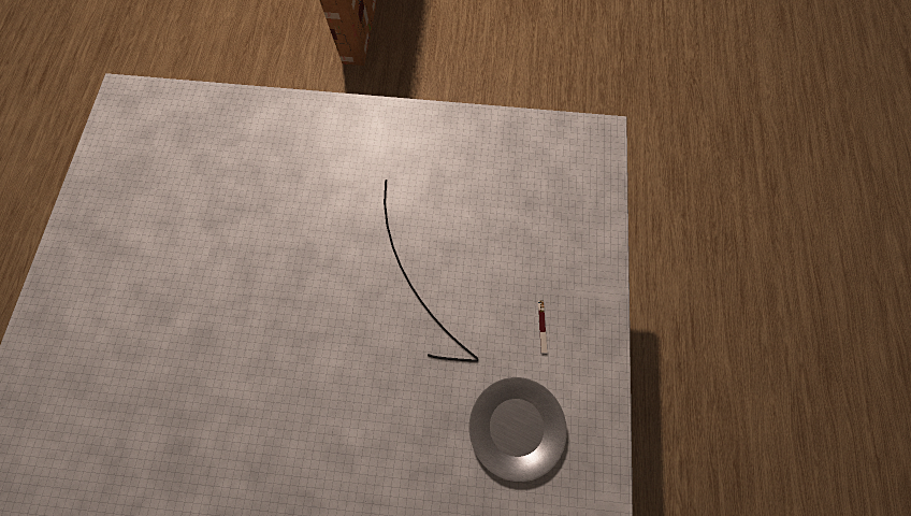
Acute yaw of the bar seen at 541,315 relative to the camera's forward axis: 0 deg
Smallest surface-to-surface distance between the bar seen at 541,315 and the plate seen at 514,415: 5 cm
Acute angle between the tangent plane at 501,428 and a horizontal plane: 0 deg
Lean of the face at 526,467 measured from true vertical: 69 deg
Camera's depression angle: 74 deg
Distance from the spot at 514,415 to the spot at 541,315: 19 cm
